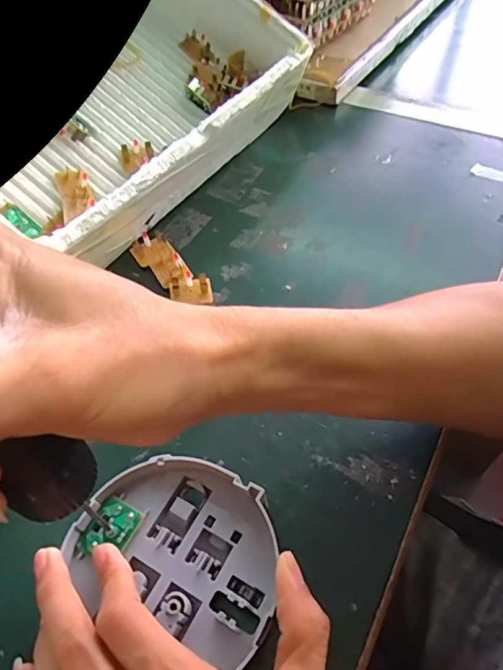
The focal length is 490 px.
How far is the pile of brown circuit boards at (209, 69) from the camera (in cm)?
47.1
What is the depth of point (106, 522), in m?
0.247
